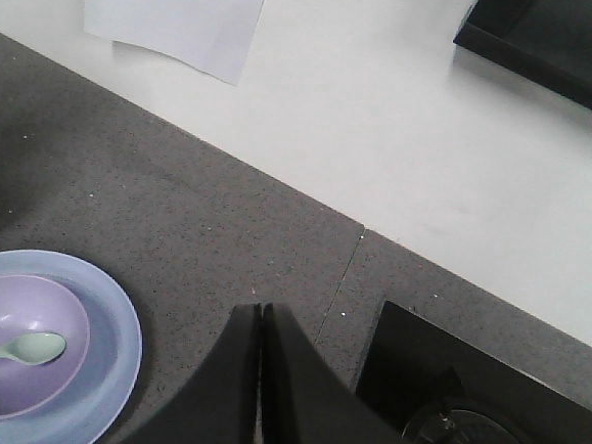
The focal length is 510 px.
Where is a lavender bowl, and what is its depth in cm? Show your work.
Position in the image: (2, 308)
Endpoints: (13, 275), (13, 415)
Span in the image = 415 − 275 = 140 px
Physical span ≈ 12.8 cm
Depth = focal length × physical span / span in the image = 510 × 12.8 / 140 = 46.6 cm
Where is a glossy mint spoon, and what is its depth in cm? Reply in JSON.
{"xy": [36, 348], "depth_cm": 48.4}
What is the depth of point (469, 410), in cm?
53.3
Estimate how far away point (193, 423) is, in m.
0.07
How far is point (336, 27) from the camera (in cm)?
56.8
